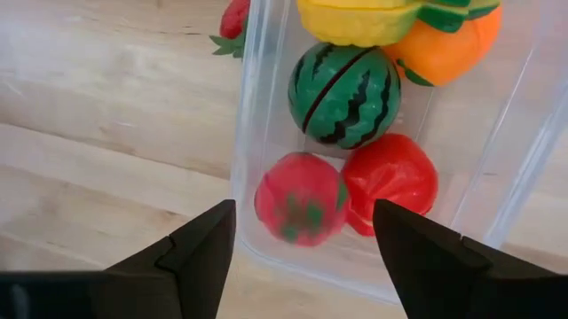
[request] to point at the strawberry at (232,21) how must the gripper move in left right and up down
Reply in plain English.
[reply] Along its own axes, the gripper should go toward the strawberry at (232,21) by 0.039 m left and 0.074 m up.
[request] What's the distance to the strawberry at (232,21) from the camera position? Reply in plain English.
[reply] The range from the camera to the strawberry at (232,21) is 0.169 m.
